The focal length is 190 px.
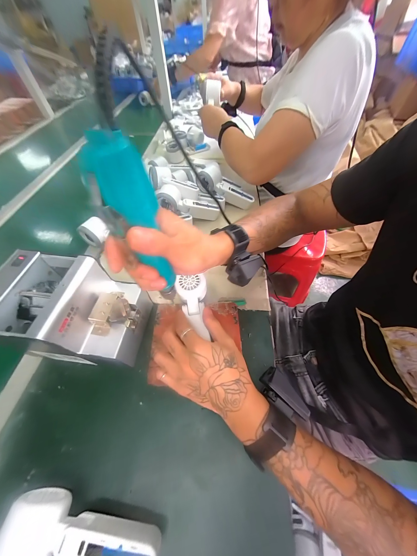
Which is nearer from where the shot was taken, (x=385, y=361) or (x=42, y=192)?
(x=385, y=361)

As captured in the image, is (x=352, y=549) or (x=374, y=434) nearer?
(x=352, y=549)

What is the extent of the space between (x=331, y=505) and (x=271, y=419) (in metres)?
0.085

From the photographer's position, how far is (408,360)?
22.5 cm

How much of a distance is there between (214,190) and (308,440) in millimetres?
534

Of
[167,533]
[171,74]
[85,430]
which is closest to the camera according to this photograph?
[167,533]

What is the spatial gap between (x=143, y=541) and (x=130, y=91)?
78.95 inches

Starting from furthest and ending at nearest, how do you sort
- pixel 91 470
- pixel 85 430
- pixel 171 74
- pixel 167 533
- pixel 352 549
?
1. pixel 171 74
2. pixel 85 430
3. pixel 91 470
4. pixel 167 533
5. pixel 352 549

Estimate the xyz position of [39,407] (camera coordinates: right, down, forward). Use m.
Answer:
(-0.261, 0.199, 0.291)

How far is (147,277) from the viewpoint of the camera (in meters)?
0.200

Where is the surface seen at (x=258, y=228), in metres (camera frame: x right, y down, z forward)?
(0.082, -0.081, 0.308)

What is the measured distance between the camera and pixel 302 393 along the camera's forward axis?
397 millimetres

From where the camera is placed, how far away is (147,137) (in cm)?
92.4

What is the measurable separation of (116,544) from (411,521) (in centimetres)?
29.3

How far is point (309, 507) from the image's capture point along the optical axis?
0.640ft

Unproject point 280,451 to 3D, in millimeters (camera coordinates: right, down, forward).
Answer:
(80, 192, 208)

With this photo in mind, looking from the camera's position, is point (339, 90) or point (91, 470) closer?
point (91, 470)

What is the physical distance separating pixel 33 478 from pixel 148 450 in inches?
5.72

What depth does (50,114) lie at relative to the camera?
1033 millimetres

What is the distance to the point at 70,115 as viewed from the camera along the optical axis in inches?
43.98

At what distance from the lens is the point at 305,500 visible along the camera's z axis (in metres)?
0.196

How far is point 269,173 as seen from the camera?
461mm
